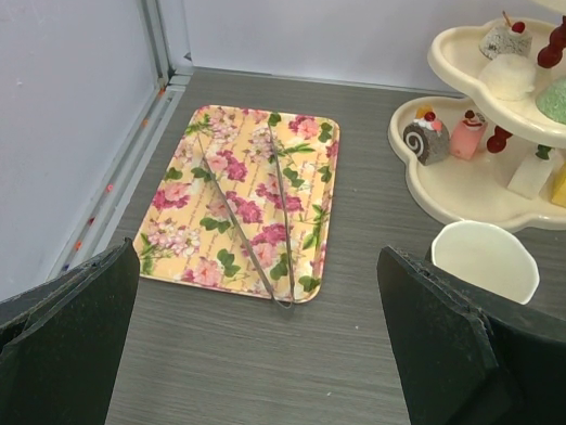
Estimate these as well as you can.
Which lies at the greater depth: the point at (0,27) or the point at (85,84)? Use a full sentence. Comparing how far the point at (0,27) and the point at (85,84) are from the camera, the farther is the point at (85,84).
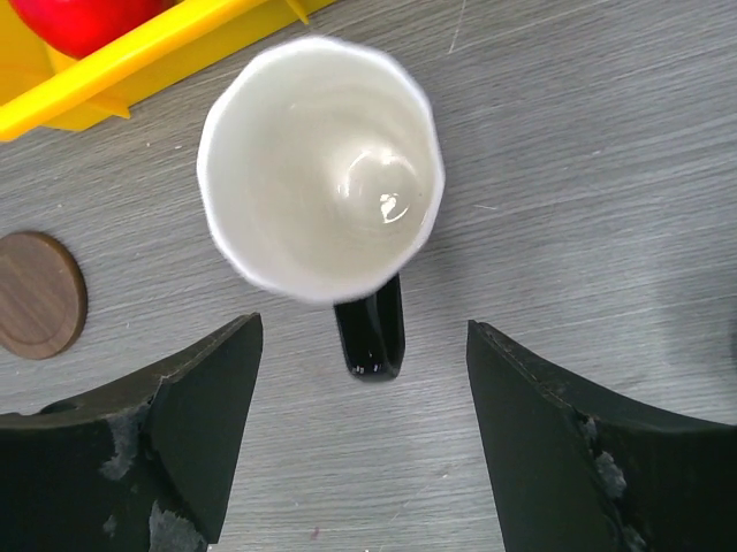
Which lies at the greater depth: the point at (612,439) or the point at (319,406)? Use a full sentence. Comparing how far the point at (612,439) and the point at (319,406) are from the camera, the farther is the point at (319,406).
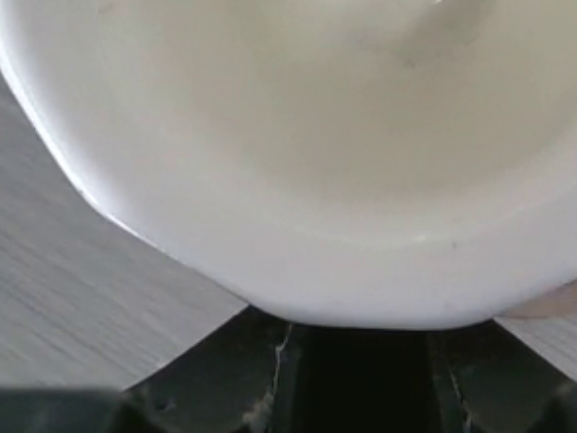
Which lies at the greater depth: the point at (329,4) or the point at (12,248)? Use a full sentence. Comparing how far the point at (329,4) and the point at (12,248) are from the camera, the farther is the point at (12,248).
